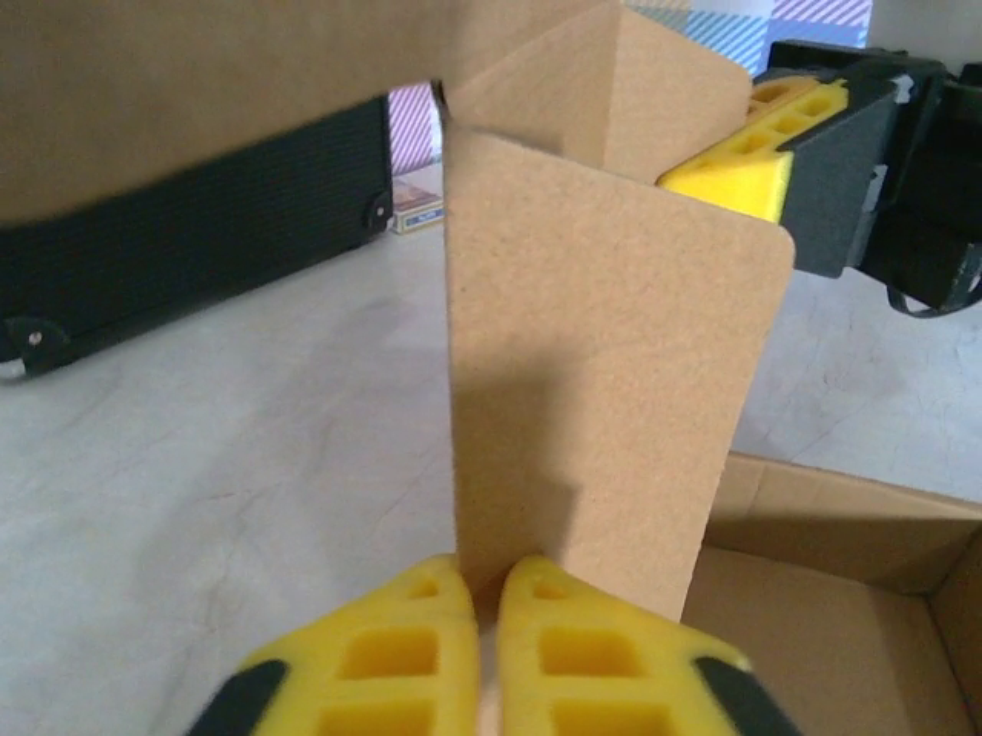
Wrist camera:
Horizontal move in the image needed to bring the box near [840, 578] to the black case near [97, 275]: left.
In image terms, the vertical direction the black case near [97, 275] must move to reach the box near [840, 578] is down.
